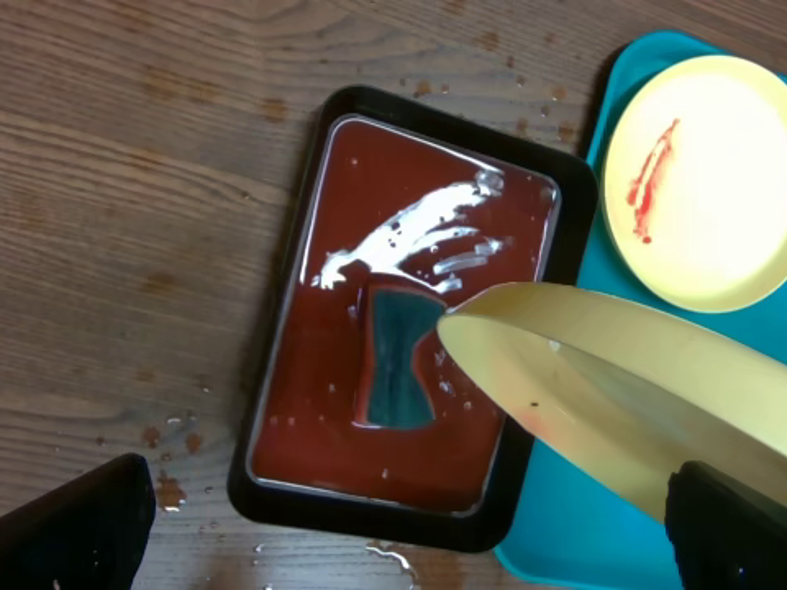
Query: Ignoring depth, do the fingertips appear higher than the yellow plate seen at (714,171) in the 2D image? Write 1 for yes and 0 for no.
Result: 0
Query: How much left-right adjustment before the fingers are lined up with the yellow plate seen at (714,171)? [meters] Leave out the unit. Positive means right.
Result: 0.233
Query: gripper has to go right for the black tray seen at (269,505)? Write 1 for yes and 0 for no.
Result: 0
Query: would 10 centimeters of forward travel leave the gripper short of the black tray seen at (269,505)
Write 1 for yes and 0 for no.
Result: 1
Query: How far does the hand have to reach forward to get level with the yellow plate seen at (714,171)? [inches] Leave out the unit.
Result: 13.4
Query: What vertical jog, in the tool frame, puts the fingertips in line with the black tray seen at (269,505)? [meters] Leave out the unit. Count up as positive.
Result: -0.204
